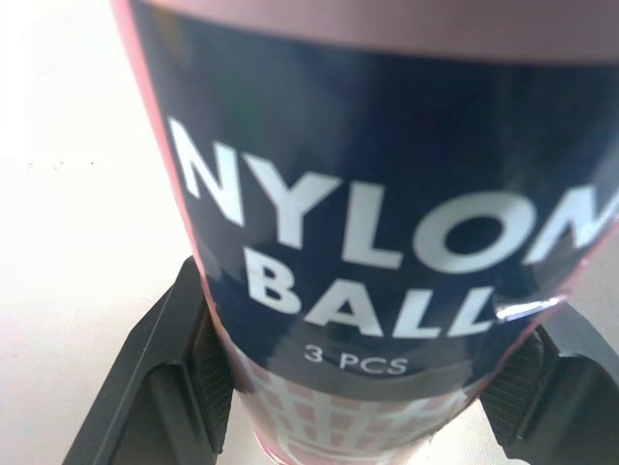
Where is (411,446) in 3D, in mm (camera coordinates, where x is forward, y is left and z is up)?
(69, -18, -40)

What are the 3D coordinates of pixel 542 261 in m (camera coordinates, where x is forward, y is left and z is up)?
(0.050, -0.031, -0.004)

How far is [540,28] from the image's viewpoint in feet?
0.111

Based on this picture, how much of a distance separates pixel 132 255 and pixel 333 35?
0.352 feet

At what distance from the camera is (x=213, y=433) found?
0.214 feet

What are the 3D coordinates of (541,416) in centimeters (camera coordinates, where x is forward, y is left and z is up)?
(6.1, -3.7, -3.0)

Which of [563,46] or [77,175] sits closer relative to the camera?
[563,46]

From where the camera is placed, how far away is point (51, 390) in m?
0.105

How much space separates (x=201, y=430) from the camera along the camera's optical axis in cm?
6.3

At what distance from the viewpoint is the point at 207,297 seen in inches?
2.43

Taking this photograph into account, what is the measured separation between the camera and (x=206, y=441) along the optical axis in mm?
64

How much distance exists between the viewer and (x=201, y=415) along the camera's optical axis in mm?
62

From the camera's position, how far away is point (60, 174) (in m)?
0.131

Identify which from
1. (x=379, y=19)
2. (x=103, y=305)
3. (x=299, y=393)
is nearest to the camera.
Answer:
(x=379, y=19)

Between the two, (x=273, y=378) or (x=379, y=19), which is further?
(x=273, y=378)

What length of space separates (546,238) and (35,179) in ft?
0.494

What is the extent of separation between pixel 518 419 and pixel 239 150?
0.207 ft

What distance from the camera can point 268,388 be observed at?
6.1cm

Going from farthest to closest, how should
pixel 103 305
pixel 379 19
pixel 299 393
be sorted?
pixel 103 305 → pixel 299 393 → pixel 379 19
